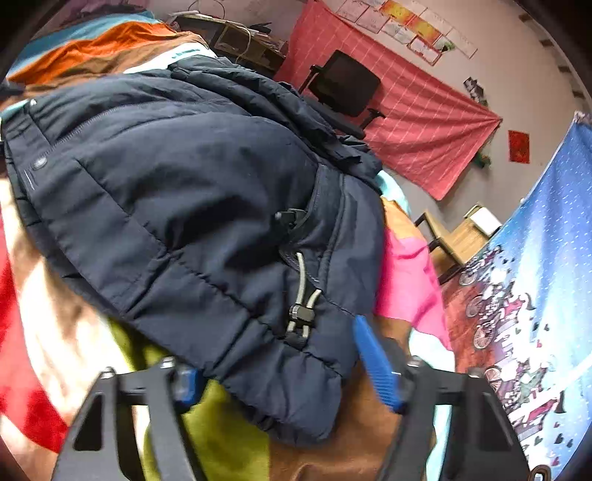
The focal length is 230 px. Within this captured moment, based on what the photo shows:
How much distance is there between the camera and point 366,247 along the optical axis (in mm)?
182

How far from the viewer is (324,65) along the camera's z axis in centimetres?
120.7

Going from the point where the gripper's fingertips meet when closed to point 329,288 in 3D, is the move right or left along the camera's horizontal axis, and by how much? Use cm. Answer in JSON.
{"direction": "right", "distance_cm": 2.2}

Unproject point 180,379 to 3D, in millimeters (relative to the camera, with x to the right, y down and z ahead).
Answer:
(-41, 45, 68)

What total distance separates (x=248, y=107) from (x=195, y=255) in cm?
27.8

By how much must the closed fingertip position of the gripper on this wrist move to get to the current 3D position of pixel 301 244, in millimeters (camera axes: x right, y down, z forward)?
(5, -45, 18)

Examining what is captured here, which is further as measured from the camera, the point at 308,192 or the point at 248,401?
the point at 308,192

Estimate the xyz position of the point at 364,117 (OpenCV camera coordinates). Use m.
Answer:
(0.571, -1.105, 1.486)

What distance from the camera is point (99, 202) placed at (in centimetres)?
7.5

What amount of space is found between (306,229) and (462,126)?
7.121ft

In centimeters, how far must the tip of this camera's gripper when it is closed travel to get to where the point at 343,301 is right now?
3.3

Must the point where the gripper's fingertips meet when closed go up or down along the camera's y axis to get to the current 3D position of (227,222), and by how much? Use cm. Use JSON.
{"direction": "up", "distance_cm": 5.4}

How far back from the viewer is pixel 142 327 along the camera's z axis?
0.240 ft

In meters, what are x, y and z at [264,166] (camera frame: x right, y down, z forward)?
(-0.019, -0.061, 0.142)

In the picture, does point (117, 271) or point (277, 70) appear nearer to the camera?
point (117, 271)

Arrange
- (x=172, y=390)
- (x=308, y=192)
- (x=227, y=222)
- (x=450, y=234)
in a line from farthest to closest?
(x=450, y=234) → (x=308, y=192) → (x=227, y=222) → (x=172, y=390)

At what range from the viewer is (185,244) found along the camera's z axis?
3.75 inches

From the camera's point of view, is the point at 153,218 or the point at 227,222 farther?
the point at 227,222

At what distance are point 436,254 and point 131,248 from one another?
5.103ft

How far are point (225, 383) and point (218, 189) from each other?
0.091m

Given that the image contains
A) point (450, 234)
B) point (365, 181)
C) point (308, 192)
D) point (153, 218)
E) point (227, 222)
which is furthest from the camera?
point (450, 234)

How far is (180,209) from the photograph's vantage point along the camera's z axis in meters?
0.094

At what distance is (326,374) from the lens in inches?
4.06

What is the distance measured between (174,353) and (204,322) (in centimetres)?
1.9

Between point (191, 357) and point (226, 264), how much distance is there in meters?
0.045

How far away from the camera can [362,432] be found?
12.7 cm

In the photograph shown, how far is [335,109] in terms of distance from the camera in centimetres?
148.6
